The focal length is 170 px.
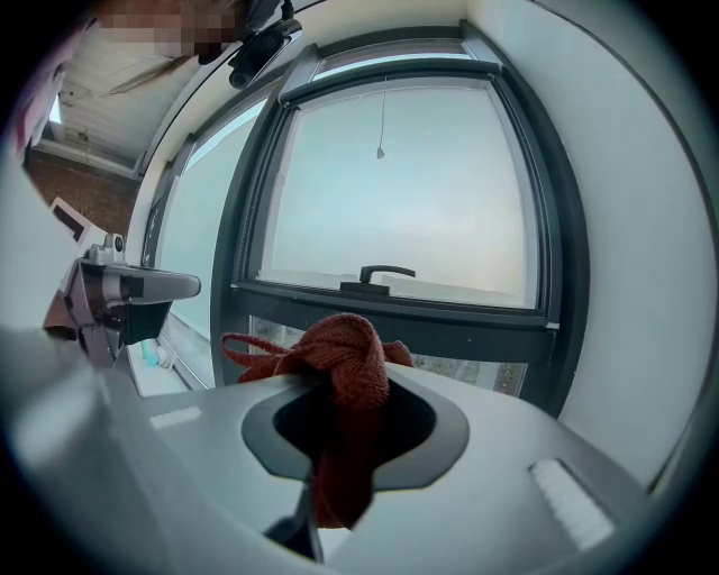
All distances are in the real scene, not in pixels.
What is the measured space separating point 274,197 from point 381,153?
407 mm

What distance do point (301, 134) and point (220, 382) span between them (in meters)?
0.979

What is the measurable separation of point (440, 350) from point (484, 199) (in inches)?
14.60

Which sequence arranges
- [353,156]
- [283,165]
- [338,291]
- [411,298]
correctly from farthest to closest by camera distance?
[283,165]
[353,156]
[338,291]
[411,298]

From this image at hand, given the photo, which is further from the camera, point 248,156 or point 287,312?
point 248,156

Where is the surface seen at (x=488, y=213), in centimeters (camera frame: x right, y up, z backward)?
(31.0, 16.3, -33.5)

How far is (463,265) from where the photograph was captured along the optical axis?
35.2 cm

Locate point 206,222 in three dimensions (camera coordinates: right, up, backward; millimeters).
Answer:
(-835, 320, -712)

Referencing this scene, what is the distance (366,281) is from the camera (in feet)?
1.260

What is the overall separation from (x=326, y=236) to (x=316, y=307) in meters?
0.203

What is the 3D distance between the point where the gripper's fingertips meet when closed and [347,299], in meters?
0.252

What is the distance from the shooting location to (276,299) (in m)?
0.421

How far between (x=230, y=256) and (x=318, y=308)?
0.356m

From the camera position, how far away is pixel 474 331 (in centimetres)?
27.8

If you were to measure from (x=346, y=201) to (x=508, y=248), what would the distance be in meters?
0.431

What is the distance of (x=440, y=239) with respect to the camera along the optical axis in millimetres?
369

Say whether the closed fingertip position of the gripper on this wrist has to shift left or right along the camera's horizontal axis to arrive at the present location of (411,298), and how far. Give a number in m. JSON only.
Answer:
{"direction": "right", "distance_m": 0.117}

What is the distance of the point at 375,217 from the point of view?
0.420 m

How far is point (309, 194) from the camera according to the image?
0.491 m

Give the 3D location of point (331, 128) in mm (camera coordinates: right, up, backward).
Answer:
(-98, 548, -482)

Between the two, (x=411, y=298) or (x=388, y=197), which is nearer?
(x=411, y=298)

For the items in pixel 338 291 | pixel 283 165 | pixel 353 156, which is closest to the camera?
pixel 338 291

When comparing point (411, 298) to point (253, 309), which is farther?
point (253, 309)

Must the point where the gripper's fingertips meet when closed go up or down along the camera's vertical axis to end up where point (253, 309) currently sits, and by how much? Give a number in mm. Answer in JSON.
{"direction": "down", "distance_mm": 30}

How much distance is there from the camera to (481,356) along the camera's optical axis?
0.272 metres

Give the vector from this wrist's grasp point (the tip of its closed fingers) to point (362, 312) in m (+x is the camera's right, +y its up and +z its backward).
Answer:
(0.013, -0.011, -0.239)

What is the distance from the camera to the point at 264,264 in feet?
1.758
